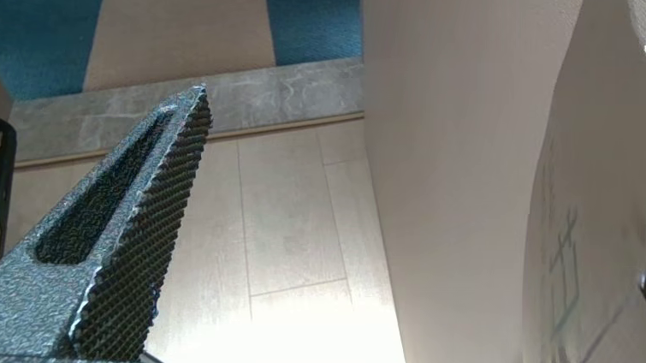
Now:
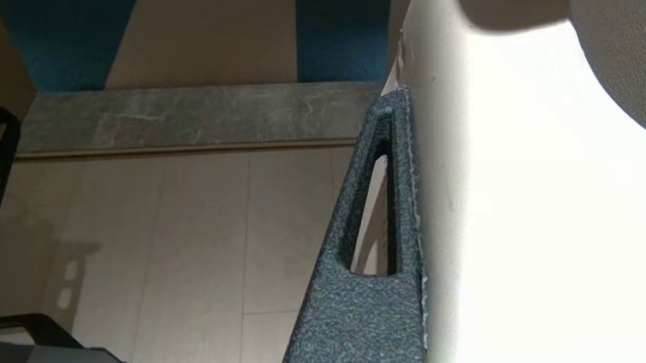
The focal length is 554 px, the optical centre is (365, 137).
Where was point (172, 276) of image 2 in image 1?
[176, 268]
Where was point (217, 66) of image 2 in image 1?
[194, 57]
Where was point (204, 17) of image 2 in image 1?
[174, 10]
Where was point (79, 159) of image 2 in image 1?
[66, 164]
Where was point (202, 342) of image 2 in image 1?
[213, 327]
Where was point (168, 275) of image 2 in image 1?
[172, 266]
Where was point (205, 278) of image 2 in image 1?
[209, 266]
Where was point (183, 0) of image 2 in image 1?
out of view
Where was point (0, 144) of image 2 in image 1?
out of view
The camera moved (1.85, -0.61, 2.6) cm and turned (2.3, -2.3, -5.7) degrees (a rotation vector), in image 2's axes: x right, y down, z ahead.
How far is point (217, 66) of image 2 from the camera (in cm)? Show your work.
In image 1: (194, 57)
Lens distortion: small
With the camera's turn undone = (194, 57) rotated by (-2.3, 2.3, 5.7) degrees = (226, 65)
Parallax in x = 226 - 217 = 9 px, too small to triangulate
Depth ≈ 163.9 cm
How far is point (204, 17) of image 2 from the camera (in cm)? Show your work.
In image 1: (174, 10)
Lens distortion: small
With the camera's turn undone = (174, 10) rotated by (-2.3, 2.3, 5.7) degrees = (212, 18)
Parallax in x = 212 - 204 = 8 px, too small to triangulate
Depth ≈ 183.2 cm
